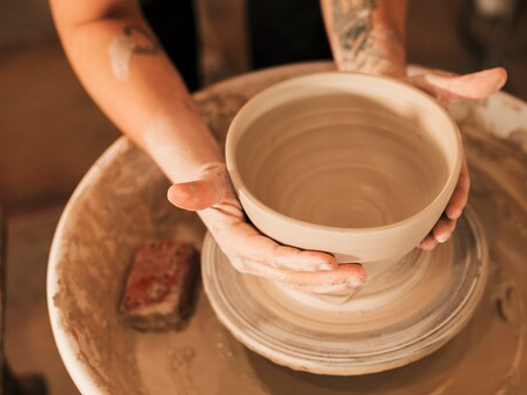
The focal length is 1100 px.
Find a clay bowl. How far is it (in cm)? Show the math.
Position in the image: (344, 165)
Opposite edges: (226, 151), (455, 178)
Apparent size = sqrt((455 - 226)^2 + (178 - 151)^2) = 231 px
True size: about 19.5 cm
Distance from the camera = focal length * true size / apparent size = 1100 * 19.5 / 231 = 92.9 cm
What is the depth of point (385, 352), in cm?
88.3
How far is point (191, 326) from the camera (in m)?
1.00
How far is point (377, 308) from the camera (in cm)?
91.1
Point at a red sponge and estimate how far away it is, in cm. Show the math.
Position in the image: (160, 285)
Opposite edges: (143, 330), (177, 241)
Apparent size = sqrt((177 - 143)^2 + (330 - 241)^2) = 95 px
True size: about 8.6 cm
Distance from the camera = focal length * true size / apparent size = 1100 * 8.6 / 95 = 99.6 cm
